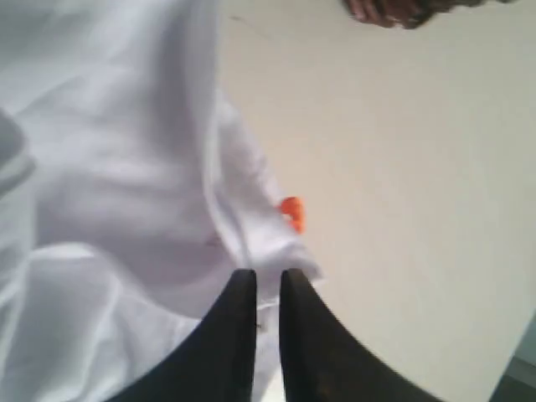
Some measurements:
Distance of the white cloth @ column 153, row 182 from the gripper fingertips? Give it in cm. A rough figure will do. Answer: Roughly 9 cm.
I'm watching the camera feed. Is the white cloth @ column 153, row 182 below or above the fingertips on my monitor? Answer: Above.
